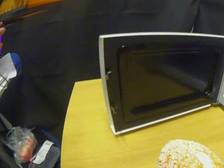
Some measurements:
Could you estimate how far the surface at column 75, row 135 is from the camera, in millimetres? Roughly 399 millimetres from the viewpoint.
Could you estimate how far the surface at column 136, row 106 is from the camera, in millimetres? Roughly 363 millimetres from the viewpoint.
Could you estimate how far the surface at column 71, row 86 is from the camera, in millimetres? Roughly 1208 millimetres from the viewpoint.
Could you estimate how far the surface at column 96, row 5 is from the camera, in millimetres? Roughly 1069 millimetres from the viewpoint.
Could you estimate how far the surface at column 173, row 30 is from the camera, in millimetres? Roughly 1101 millimetres from the viewpoint.
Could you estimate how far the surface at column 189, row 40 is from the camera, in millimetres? Roughly 312 millimetres from the viewpoint.
